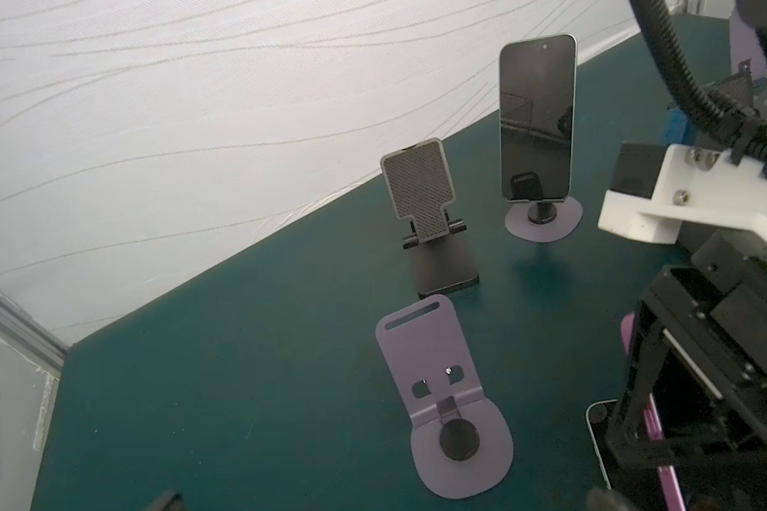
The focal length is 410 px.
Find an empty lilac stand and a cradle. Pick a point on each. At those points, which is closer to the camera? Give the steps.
Empty lilac stand: at (444, 393), depth ~ 31.2 cm
Cradle: at (540, 224), depth ~ 48.3 cm
Compare the depths: 31.2 < 48.3
Answer: empty lilac stand
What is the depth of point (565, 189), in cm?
42.3
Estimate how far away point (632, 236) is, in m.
0.21
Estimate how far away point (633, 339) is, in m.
0.18
